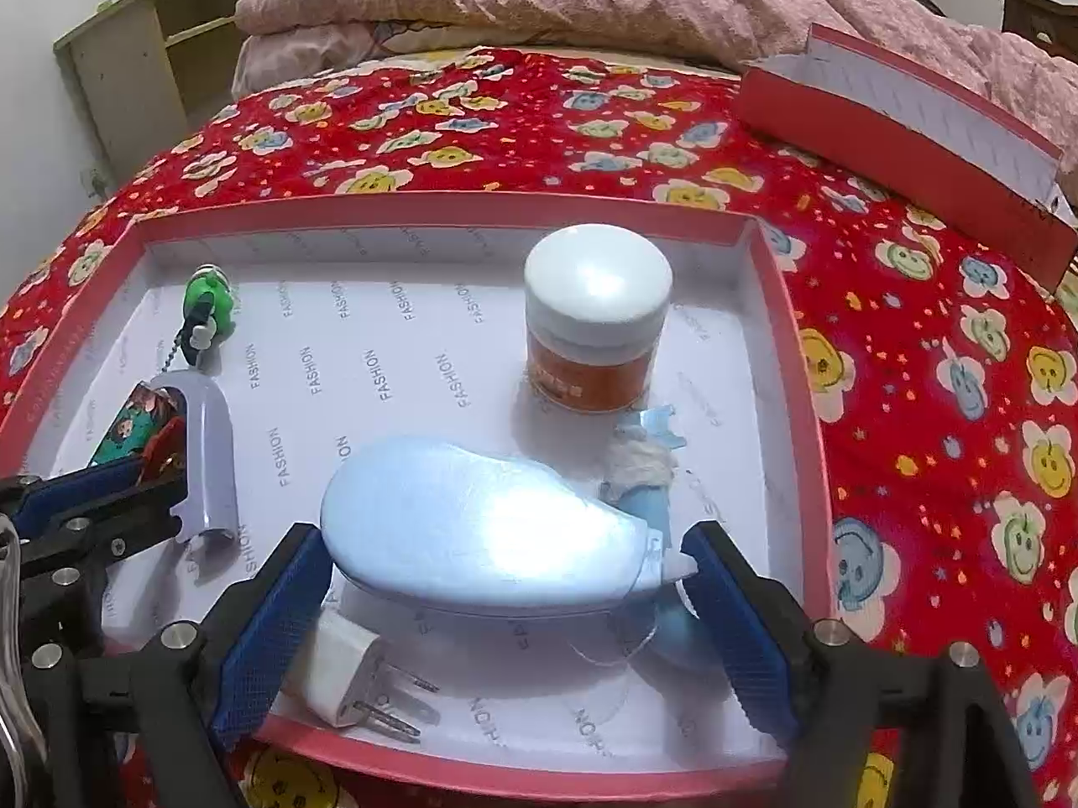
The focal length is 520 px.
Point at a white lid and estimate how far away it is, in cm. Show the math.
Position in the image: (597, 330)
Opposite edges: (525, 285), (671, 285)
Size in the image = 671 − 525 = 146 px
Physical size ≈ 3.9 cm
Depth = focal length × physical size / size in the image = 520 × 3.9 / 146 = 13.9 cm
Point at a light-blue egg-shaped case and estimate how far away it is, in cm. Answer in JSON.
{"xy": [475, 523], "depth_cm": 10.7}
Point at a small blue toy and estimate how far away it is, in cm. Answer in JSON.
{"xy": [647, 472], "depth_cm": 12.7}
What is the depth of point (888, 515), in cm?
13.1
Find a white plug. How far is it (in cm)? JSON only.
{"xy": [349, 665], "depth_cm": 9.9}
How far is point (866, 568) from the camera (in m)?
0.12
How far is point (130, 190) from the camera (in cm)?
33.7
